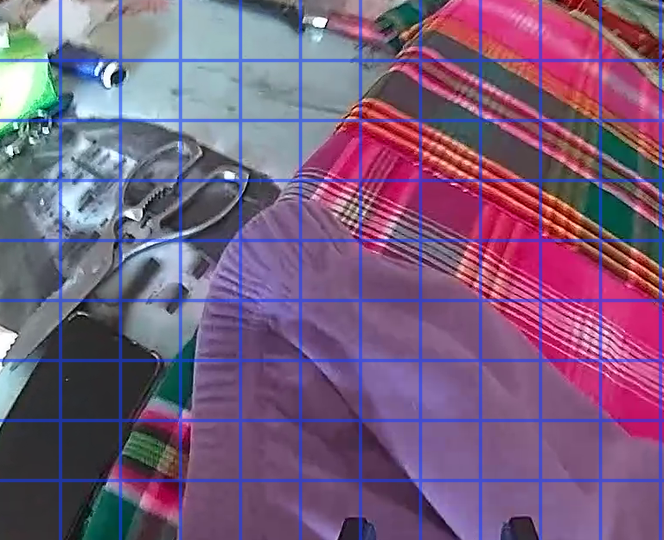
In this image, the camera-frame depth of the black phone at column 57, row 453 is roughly 0.275 m.
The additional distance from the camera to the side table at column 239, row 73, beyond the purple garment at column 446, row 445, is 0.330 m.
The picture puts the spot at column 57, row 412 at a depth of 0.288 m.
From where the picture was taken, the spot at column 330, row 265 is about 0.175 m away.
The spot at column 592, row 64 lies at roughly 0.405 m from the camera.
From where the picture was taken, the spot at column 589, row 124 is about 0.347 m away.
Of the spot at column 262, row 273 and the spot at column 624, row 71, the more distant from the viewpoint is the spot at column 624, row 71.
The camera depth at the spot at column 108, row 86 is 0.446 m.
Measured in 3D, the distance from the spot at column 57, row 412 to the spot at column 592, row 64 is 0.485 m.
